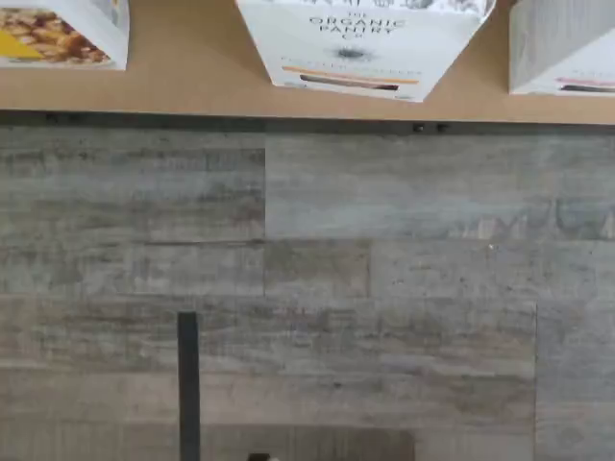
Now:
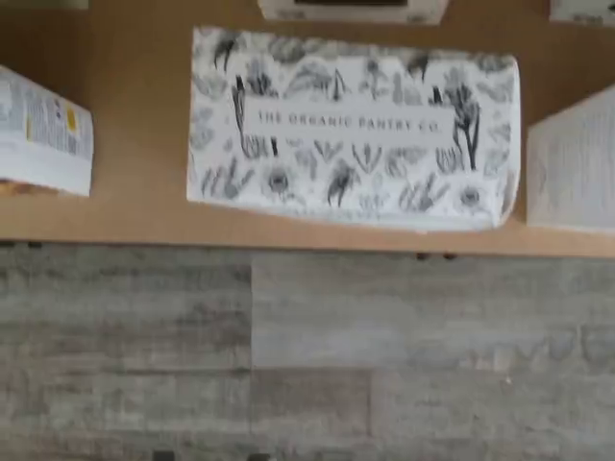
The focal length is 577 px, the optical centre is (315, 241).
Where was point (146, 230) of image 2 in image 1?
[175, 100]
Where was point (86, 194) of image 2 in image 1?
[123, 68]
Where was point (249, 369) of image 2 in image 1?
[263, 240]
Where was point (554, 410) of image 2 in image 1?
[531, 272]
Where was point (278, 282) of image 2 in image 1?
[288, 163]
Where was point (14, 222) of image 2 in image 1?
[58, 93]
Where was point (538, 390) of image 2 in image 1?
[517, 255]
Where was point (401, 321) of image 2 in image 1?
[398, 196]
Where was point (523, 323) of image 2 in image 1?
[505, 196]
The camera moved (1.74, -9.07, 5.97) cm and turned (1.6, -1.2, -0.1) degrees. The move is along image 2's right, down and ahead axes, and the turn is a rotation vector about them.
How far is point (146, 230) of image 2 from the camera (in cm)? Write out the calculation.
In image 1: (175, 100)
Lens distortion: small
Without the rotation = (175, 100) rotated by (-1.6, 1.2, 0.1) degrees = (189, 117)
Parallax in y = 117 - 230 = -113 px
Pixels from centre = 117 - 241 = -124 px
Depth = (focal length * move down - pixels from centre * move ahead) / parallax = (577 * (-9.07) - (-124) * 5.97) / (-113) = (-5233.39 - (-740.28)) / (-113) = -4493.11 / (-113) = 39.8 cm
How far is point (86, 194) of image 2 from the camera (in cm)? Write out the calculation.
In image 1: (123, 68)
Lens distortion: small
Without the rotation = (123, 68) rotated by (-1.6, 1.2, 0.1) degrees = (138, 86)
Parallax in y = 86 - 194 = -108 px
Pixels from centre = 86 - 241 = -155 px
Depth = (focal length * move down - pixels from centre * move ahead) / parallax = (577 * (-9.07) - (-155) * 5.97) / (-108) = (-5233.39 - (-925.35)) / (-108) = -4308.04 / (-108) = 39.9 cm
